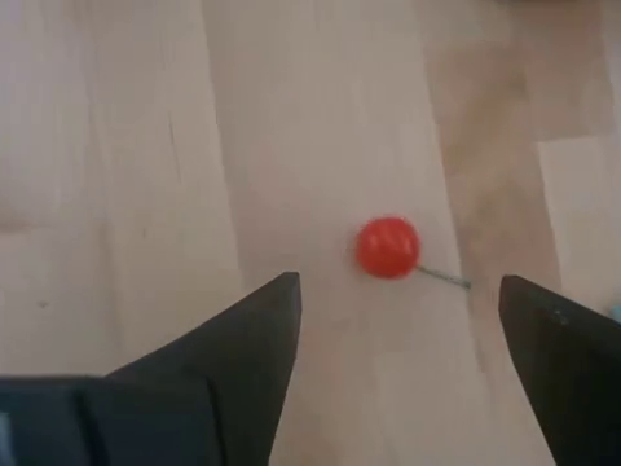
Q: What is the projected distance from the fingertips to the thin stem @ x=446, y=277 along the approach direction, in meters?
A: 0.069 meters
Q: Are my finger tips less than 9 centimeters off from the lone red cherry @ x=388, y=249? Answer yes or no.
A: yes
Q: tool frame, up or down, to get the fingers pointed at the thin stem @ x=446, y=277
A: down
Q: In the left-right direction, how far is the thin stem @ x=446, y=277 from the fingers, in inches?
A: 1.1 inches right
